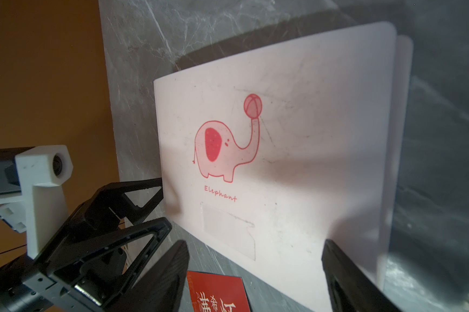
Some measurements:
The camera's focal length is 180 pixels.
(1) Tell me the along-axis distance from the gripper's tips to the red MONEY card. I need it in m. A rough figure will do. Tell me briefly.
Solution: About 0.06 m.
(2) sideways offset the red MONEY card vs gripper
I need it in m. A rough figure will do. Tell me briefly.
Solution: Around 0.05 m to the left.
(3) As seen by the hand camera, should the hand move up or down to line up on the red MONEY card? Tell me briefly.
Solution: Down in the wrist-cam view.
